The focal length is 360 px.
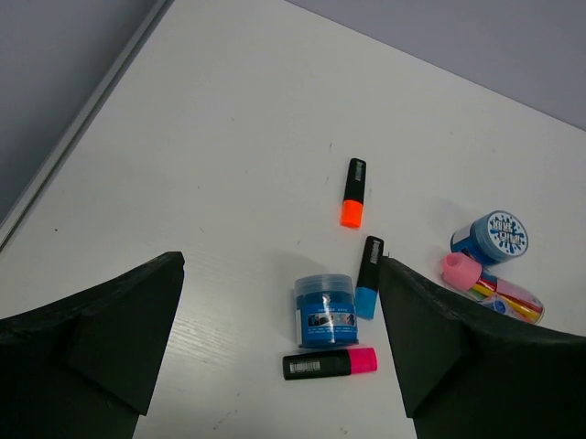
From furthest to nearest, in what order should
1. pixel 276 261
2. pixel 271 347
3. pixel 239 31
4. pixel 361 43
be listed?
pixel 361 43 → pixel 239 31 → pixel 276 261 → pixel 271 347

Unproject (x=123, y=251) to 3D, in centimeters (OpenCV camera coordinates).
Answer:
(-18.4, 3.2, 38.9)

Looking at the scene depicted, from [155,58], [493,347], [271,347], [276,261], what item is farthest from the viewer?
[155,58]

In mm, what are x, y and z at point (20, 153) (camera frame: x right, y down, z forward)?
(-310, -79, 404)

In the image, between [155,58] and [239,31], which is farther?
[239,31]

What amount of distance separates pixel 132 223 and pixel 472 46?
1.968ft

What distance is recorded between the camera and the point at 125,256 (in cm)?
38.7

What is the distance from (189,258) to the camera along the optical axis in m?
0.404

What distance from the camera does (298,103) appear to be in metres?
0.530

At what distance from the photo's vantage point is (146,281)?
11.4 centimetres

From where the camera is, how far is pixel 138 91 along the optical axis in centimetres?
47.0

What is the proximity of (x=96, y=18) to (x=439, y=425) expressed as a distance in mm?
578

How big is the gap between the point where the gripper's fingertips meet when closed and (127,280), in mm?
60

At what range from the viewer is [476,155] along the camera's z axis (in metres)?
0.584

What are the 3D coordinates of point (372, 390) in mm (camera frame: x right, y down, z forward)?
(89, 187, 399)

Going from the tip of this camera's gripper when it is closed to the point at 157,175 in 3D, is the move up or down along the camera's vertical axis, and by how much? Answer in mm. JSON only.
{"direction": "up", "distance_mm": 74}

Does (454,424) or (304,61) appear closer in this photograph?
(454,424)

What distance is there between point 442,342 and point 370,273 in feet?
1.181

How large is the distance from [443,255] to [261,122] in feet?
1.024

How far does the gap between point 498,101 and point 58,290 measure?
74.0cm

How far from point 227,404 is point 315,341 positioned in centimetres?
10.9

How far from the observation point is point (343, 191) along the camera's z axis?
0.491m

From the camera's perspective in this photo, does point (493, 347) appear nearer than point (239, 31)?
Yes

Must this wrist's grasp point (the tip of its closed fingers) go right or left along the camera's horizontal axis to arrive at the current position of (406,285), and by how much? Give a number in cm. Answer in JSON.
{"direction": "right", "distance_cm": 4.1}

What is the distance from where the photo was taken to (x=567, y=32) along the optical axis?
545 mm

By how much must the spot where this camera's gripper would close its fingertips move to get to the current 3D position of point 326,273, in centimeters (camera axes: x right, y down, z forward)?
(4.7, 4.5, 28.9)

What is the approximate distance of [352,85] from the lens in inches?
22.56
